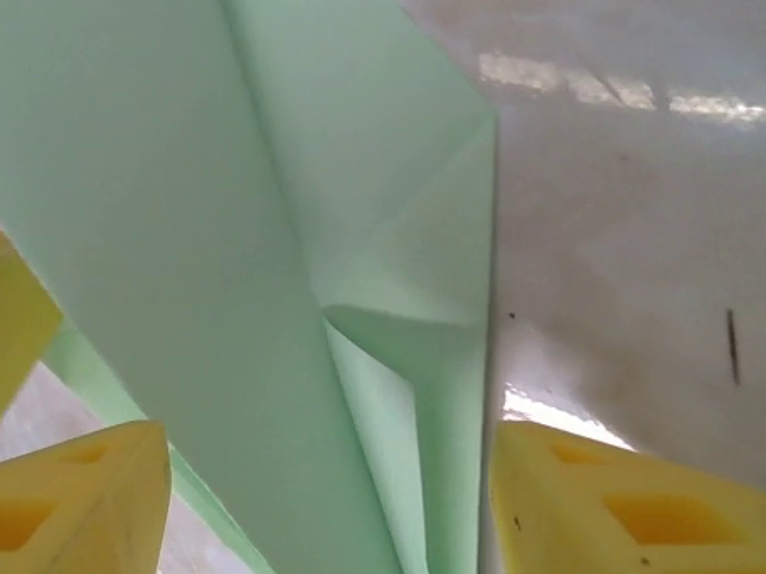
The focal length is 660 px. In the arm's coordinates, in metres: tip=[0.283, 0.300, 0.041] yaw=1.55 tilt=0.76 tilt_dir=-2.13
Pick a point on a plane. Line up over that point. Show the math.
Plane: at (175, 128)
Where the gripper would land: (443, 387)
Gap right in the picture ~ -0.049 m
Gap up in the picture ~ 0.046 m
Picture right, in the arm's axes = (cos(yaw), sin(yaw)) = (cos(1.55), sin(1.55)) = (0.021, 1.000)
Picture up, in the arm's axes = (-sin(yaw), cos(yaw)) = (-1.000, 0.021)
Move = gap right * picture right + gap up * picture up = -0.049 * (0.021, 1.000) + 0.046 * (-1.000, 0.021) = (-0.047, -0.048) m
Goal = tip + move = (0.283, 0.300) + (-0.047, -0.048) = (0.236, 0.252) m
Length of the move = sqrt((-0.047)**2 + (-0.048)**2) = 0.067 m
Lined up already (within 0.02 m)? 0.067 >= 0.02, so no
